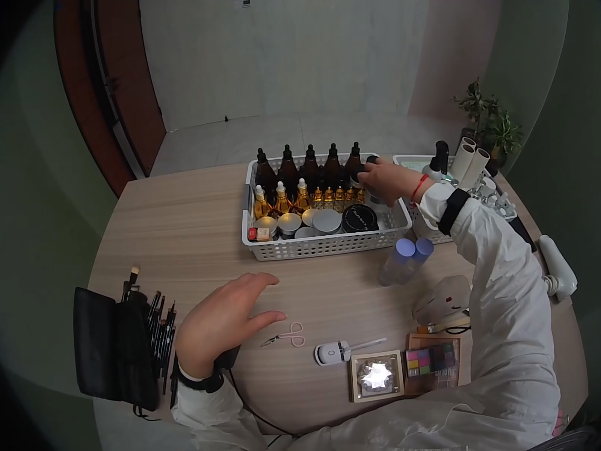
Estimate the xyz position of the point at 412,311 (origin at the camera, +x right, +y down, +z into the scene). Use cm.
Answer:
(21.6, 17.1, 39.5)

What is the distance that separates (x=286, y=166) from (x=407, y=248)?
0.330 meters

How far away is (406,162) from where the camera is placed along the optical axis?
55.7 centimetres

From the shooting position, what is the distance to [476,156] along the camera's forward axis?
466 mm

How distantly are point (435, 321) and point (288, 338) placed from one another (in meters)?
0.278

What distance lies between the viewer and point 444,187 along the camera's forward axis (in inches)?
11.76

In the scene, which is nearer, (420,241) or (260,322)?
(260,322)

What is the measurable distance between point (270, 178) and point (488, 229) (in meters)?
0.462

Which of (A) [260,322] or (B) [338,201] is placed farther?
(B) [338,201]

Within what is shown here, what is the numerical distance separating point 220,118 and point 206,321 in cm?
266.7

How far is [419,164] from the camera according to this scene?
547mm

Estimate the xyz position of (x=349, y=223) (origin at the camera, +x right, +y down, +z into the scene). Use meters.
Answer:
(0.094, -0.004, 0.442)

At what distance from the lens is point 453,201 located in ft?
0.885

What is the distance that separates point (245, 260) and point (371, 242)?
269 mm

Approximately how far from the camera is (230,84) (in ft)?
7.148

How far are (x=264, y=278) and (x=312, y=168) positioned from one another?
32.8cm

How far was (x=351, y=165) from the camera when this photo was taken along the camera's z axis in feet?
1.760

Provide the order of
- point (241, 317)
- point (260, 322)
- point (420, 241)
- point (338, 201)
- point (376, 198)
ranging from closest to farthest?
point (241, 317)
point (260, 322)
point (420, 241)
point (376, 198)
point (338, 201)

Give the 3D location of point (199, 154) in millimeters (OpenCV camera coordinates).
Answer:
(-947, -640, 1922)

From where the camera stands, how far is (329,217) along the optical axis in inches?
17.13

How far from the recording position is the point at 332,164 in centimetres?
52.8

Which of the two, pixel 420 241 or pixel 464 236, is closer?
pixel 464 236

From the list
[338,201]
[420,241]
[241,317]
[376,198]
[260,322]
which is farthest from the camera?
[338,201]
